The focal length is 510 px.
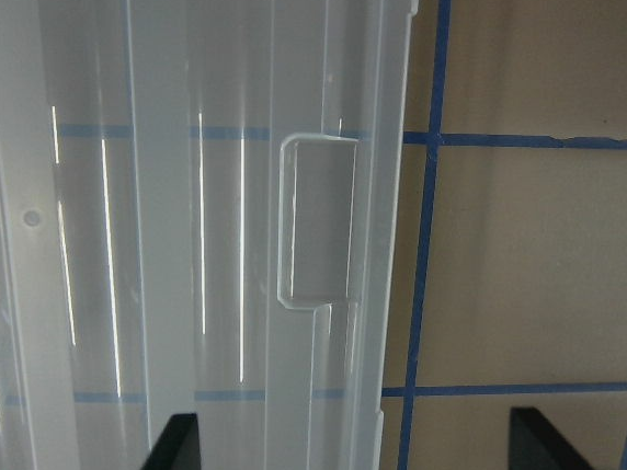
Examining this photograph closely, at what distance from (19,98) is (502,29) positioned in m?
0.383

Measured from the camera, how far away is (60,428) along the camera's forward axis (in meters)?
0.442

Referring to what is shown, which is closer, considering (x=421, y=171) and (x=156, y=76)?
(x=156, y=76)

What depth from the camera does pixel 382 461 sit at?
50.8 centimetres

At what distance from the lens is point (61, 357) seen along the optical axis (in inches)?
17.18

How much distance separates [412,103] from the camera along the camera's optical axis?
0.420 metres

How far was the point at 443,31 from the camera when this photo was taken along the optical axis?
1.334ft

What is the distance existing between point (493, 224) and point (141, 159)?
305mm

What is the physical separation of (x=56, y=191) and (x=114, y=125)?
0.072 m

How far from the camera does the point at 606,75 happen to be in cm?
42.7

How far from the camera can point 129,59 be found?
0.394m

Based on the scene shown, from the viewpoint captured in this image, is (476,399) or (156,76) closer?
(156,76)

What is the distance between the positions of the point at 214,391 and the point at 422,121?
299mm

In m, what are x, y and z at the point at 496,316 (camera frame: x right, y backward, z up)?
(0.171, -0.476, -0.076)

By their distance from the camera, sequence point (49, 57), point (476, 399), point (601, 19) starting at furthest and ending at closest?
point (476, 399) → point (601, 19) → point (49, 57)

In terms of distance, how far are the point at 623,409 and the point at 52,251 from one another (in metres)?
0.565

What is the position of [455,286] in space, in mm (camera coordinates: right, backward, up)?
(129, -465, -47)

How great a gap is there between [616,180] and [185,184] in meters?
0.376

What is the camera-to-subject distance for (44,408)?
0.436 m

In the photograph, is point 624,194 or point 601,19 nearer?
point 601,19

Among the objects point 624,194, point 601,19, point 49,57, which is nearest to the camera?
point 49,57

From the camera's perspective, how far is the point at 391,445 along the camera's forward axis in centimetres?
50.4

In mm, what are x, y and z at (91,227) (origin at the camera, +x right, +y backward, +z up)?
(-184, -422, 6)
